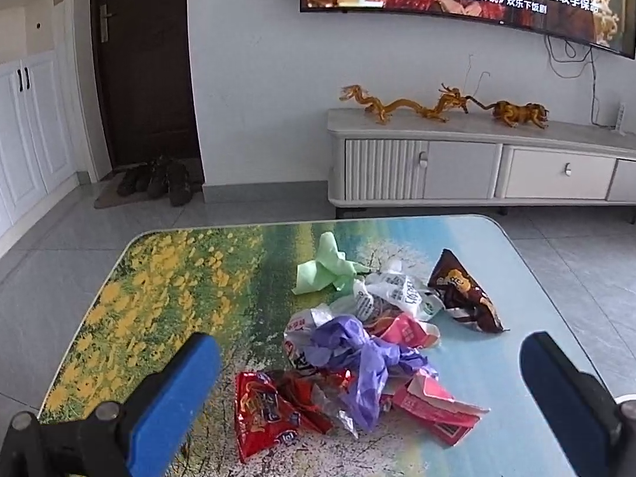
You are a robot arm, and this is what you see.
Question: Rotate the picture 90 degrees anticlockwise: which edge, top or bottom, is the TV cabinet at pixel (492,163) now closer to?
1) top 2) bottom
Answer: 1)

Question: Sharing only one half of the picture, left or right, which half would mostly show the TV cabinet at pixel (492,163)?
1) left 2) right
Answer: 2)

